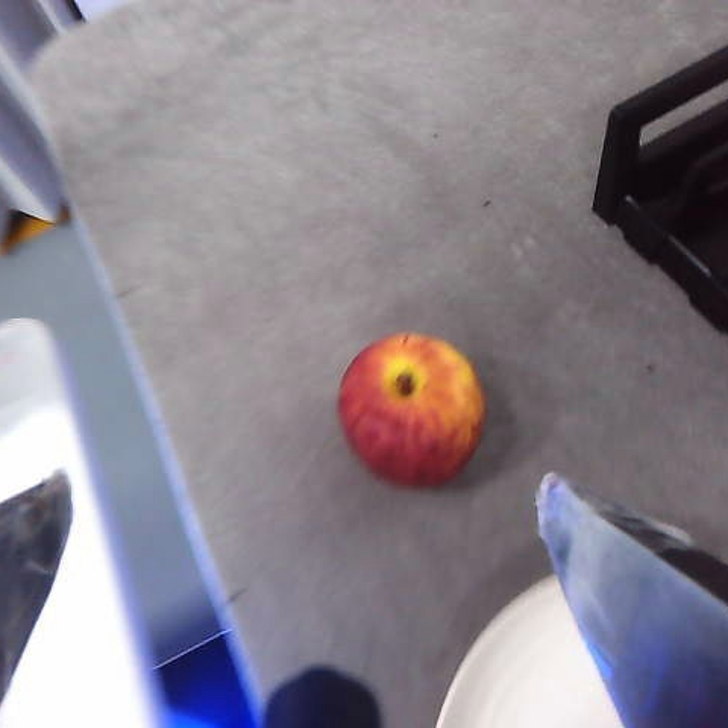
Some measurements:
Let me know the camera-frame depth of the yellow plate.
30.3 centimeters

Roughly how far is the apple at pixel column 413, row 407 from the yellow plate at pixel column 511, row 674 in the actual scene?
12.5 centimeters

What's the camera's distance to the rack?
37.7 centimeters

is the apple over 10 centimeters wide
no

